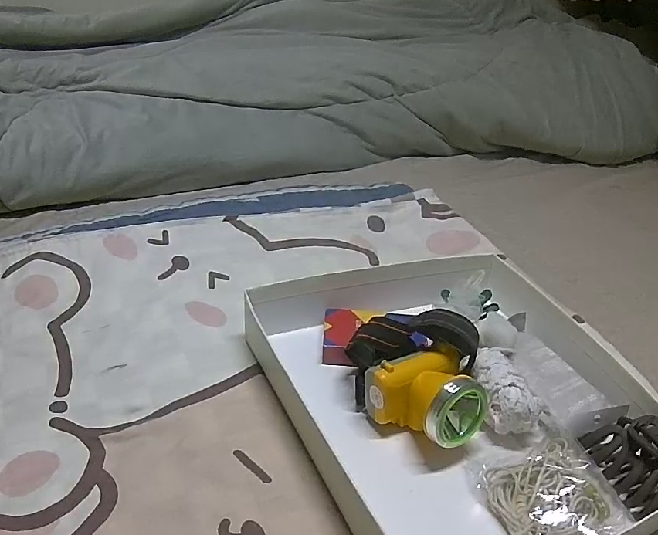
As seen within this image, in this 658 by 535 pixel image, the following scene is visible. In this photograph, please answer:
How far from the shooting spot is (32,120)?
0.725m

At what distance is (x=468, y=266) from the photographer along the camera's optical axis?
1.917ft

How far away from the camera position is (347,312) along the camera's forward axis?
52.0 cm

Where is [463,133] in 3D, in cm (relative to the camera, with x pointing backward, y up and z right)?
(-99.6, 24.6, 23.9)

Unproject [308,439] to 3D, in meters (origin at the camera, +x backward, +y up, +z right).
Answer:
(-0.382, -0.117, -0.013)

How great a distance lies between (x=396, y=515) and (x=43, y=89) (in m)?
0.785

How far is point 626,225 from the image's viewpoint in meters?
0.877

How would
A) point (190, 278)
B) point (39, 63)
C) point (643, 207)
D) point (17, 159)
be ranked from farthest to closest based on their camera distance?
point (643, 207)
point (39, 63)
point (17, 159)
point (190, 278)

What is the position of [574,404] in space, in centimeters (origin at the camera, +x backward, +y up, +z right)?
(-43.7, -10.2, 20.5)

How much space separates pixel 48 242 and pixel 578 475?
54.8 cm

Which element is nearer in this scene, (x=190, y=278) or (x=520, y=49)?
(x=190, y=278)

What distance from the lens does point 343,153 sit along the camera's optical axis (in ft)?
2.944

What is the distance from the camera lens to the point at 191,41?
95.8 centimetres

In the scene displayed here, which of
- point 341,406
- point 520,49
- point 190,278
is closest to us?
point 341,406

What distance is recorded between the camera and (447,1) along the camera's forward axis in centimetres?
121.4

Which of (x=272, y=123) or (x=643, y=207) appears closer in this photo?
(x=272, y=123)

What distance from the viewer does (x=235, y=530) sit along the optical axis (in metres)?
0.326

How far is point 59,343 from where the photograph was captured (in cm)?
47.6

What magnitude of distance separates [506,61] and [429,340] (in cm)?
87.1

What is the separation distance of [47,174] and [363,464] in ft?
1.893

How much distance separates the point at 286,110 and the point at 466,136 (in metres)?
0.335

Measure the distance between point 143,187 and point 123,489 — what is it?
0.510m

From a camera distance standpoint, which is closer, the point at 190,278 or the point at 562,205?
the point at 190,278
